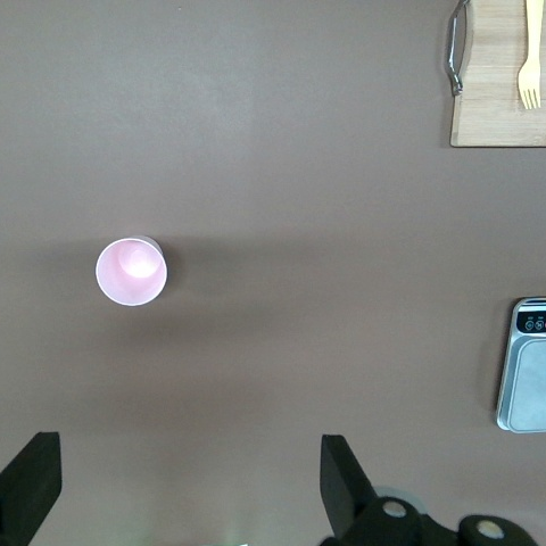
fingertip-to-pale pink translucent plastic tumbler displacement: Left 10.5 centimetres, up 4.2 centimetres and forward 39.8 centimetres.
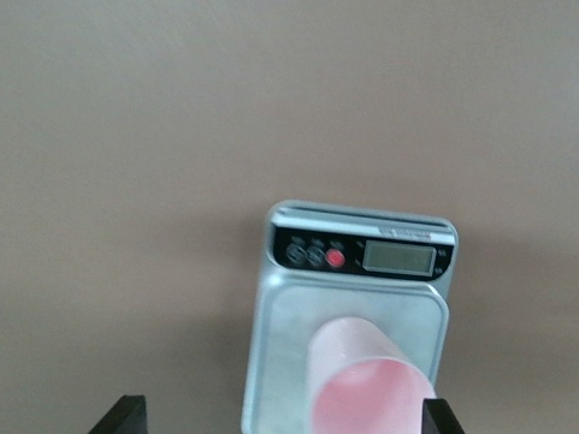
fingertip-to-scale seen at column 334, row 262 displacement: Right 2.4 centimetres, up 2.3 centimetres and forward 18.7 centimetres.
